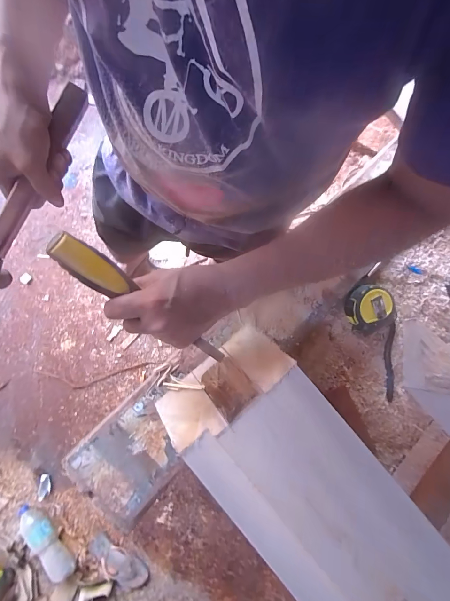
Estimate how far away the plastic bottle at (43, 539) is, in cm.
107.1
